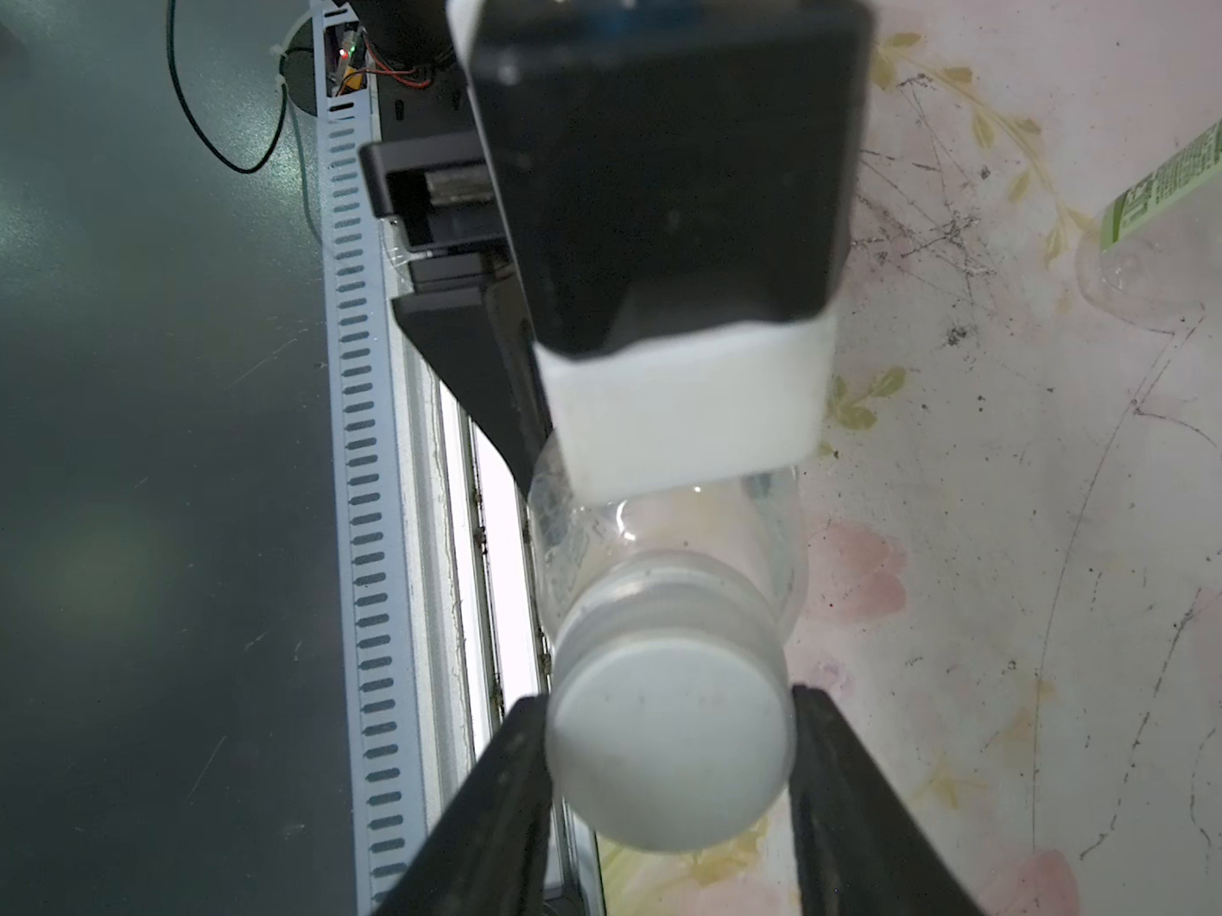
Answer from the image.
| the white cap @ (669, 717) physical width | 3 centimetres |
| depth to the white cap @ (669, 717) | 8 centimetres |
